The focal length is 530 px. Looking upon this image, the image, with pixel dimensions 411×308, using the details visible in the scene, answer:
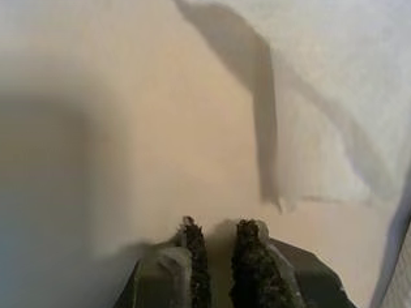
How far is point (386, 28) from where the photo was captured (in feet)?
0.382

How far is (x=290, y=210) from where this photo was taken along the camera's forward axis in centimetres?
10.9

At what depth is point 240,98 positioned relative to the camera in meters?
0.108

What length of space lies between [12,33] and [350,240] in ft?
0.258

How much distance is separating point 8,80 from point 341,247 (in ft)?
0.243

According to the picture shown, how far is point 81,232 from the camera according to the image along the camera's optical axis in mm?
91

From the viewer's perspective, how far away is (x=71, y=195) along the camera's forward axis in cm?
9.1

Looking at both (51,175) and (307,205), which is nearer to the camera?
(51,175)

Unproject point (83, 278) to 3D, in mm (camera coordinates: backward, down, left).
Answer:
(-89, 22, 21)

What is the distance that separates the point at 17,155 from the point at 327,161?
0.061 m

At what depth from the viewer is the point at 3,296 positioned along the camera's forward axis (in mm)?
83

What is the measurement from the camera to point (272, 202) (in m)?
0.108

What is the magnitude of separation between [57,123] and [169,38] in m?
0.027

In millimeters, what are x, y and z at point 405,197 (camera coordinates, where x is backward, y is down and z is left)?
(-119, 10, -44)

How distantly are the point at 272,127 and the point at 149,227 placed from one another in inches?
1.29

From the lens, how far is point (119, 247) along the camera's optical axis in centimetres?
9.3

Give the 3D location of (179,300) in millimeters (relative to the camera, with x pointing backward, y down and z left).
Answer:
(-72, 21, 4)

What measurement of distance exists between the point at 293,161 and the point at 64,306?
53 mm

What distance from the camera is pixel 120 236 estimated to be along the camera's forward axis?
0.093 metres

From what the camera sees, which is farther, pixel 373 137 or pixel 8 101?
pixel 373 137

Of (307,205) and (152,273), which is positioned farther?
(307,205)
